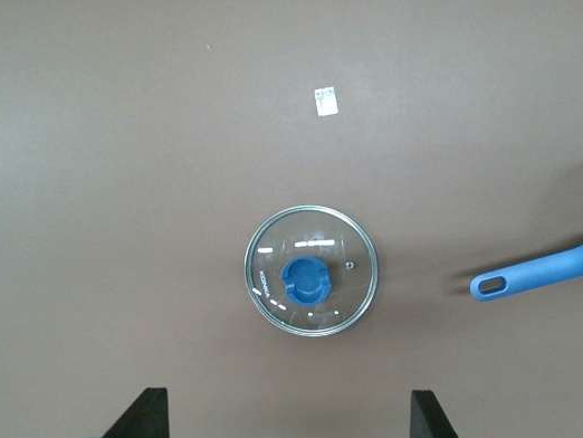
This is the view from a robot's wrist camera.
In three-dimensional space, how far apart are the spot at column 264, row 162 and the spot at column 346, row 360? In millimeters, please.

That's roughly 280 mm.

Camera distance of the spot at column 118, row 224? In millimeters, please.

Looks like 594 mm.

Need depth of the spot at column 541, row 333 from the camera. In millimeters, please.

518 mm.

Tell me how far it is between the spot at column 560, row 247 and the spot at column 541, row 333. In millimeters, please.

Roughly 112 mm.

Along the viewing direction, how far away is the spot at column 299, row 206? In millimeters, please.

Its depth is about 550 mm.

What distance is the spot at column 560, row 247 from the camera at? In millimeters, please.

Approximately 502 mm.

